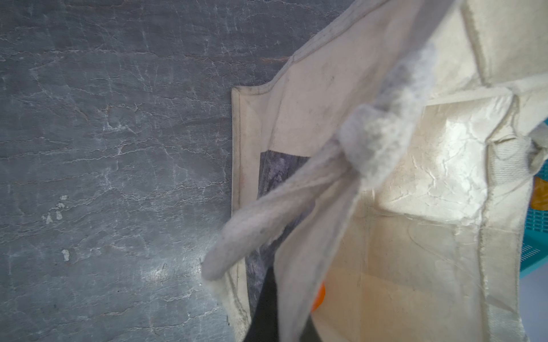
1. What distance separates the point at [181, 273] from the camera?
0.289 metres
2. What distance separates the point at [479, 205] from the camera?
0.223 metres
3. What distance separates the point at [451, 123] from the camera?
0.201 metres
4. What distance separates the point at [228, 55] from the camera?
0.293 metres
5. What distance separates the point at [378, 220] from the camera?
0.295 metres
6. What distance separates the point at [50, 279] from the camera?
0.240 metres
